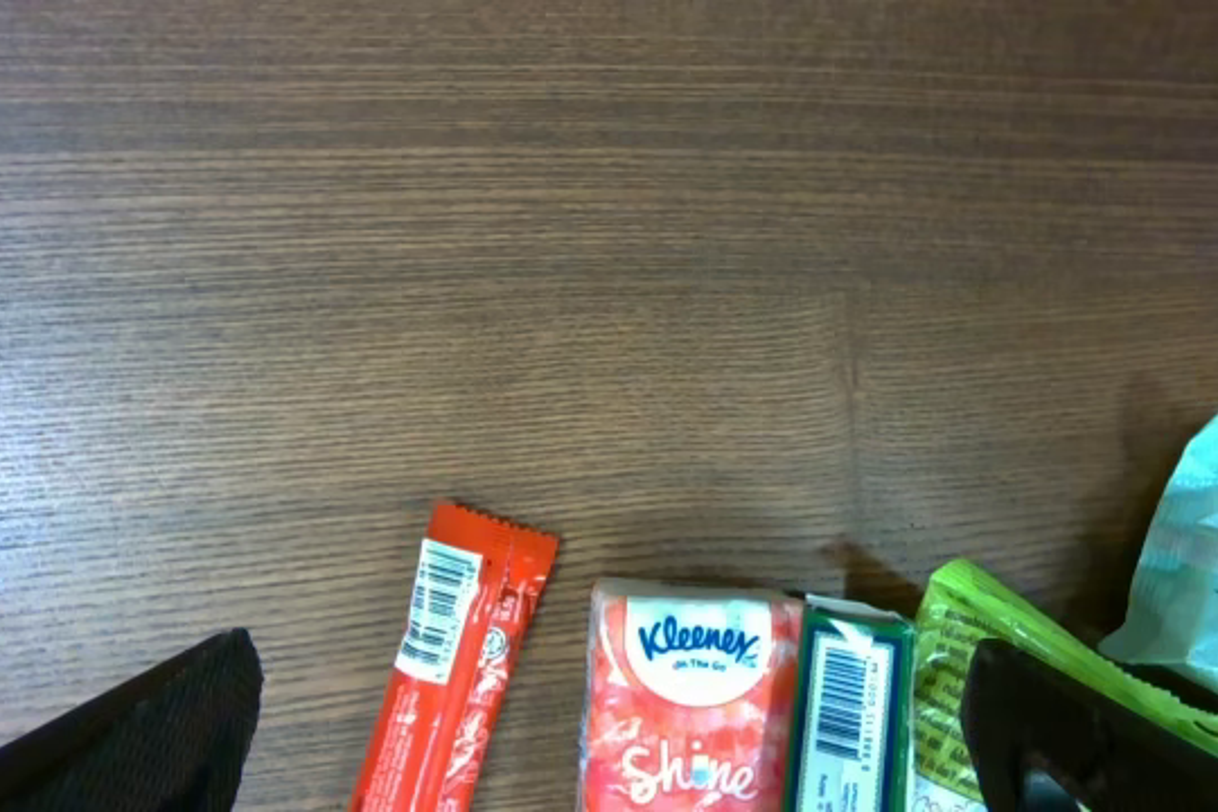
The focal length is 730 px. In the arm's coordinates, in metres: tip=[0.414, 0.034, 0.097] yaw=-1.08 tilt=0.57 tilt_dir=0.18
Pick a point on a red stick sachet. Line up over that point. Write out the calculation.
Red stick sachet: pixel (486, 562)
Where the gripper would land: (539, 575)
Error right in the image ~ -0.014 m
Error up in the image ~ 0.003 m
Image right, in the arm's axes = (cos(yaw), sin(yaw)) = (cos(-1.08), sin(-1.08)) = (0.471, -0.882)
Image up, in the arm's axes = (-sin(yaw), cos(yaw)) = (0.882, 0.471)
Move = error right * image right + error up * image up = -0.014 * (0.471, -0.882) + 0.003 * (0.882, 0.471) = (-0.004, 0.014) m
Target = tip + move = (0.414, 0.034) + (-0.004, 0.014) = (0.410, 0.048) m
Distance to move = sqrt((-0.004)**2 + 0.014**2) = 0.015 m
Lined up before the move (within 0.02 m)? 0.015 < 0.02, so yes
